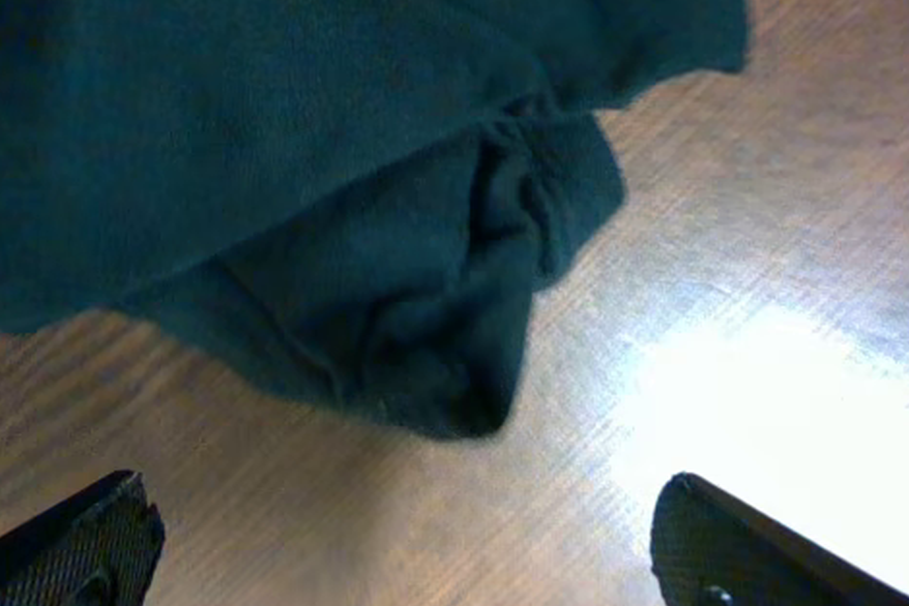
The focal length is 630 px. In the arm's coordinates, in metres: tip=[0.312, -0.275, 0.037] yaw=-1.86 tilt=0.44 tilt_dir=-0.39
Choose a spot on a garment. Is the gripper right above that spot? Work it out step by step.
Garment: pixel (238, 134)
Where the gripper would land: (392, 435)
Offset right in the picture ≈ -0.034 m
Offset up in the picture ≈ 0.066 m
Picture right, in the arm's axes = (cos(yaw), sin(yaw)) = (cos(-1.86), sin(-1.86)) = (-0.285, -0.958)
Picture up, in the arm's axes = (-sin(yaw), cos(yaw)) = (0.958, -0.285)
Move = offset right × picture right + offset up × picture up = -0.034 × (-0.285, -0.958) + 0.066 × (0.958, -0.285) = (0.073, 0.014) m
Goal = tip + move = (0.312, -0.275) + (0.073, 0.014) = (0.385, -0.261) m
Length of the move = √(0.073² + 0.014²) = 0.074 m
Lined up (within 0.02 m)? 0.074 ≥ 0.02, so no
